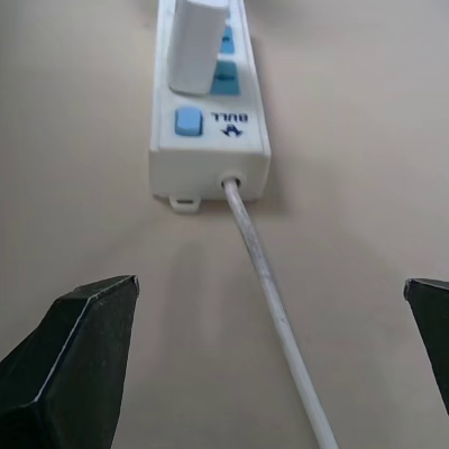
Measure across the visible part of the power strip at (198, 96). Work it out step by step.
Physical size ≈ 5.4 cm
Opposite edges: (154, 96), (260, 96)
Size in pixels = 260 - 154 = 106 px
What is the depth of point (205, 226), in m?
0.216
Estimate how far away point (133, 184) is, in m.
0.226
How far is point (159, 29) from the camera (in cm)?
25.9
